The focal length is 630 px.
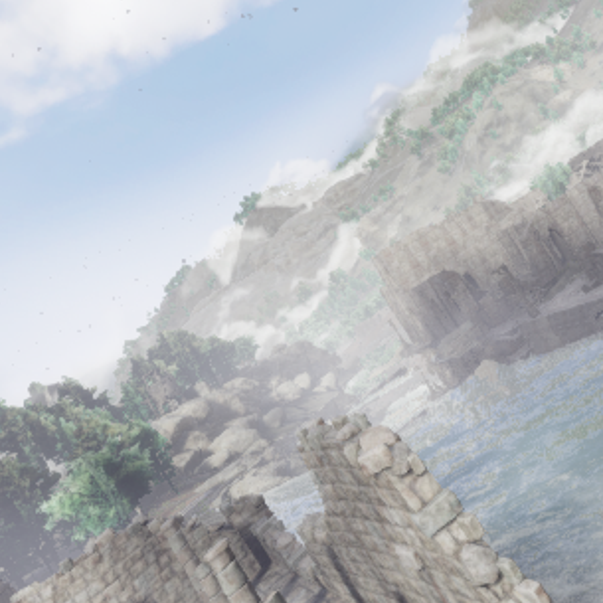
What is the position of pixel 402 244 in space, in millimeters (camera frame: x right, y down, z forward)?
(13001, -7324, 78603)

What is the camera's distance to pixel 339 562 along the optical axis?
678 inches

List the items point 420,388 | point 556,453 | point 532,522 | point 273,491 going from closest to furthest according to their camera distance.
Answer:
point 532,522
point 556,453
point 273,491
point 420,388

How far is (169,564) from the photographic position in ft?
87.0

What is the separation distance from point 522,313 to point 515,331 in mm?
5065

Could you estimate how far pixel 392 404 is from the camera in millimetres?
67137

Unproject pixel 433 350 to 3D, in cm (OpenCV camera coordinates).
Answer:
(1592, 567, 7406)

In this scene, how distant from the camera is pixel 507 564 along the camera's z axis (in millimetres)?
10232

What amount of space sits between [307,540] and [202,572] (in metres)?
2.82

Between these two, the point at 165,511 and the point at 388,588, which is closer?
the point at 388,588

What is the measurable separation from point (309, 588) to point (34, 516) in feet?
208

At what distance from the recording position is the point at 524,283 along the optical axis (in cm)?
5907

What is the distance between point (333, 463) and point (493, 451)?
22072 mm

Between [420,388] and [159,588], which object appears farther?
[420,388]

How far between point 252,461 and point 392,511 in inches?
2996

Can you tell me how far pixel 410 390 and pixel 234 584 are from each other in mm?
55863

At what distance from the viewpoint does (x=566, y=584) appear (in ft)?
58.7

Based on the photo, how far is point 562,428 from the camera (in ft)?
97.0

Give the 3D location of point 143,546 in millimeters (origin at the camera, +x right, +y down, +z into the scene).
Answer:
(-5420, 8821, 26437)

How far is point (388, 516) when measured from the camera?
12.4 meters

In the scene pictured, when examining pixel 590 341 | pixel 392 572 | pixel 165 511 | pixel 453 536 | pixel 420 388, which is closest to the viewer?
pixel 453 536

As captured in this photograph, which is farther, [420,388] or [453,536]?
[420,388]

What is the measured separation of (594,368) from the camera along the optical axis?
33.6m
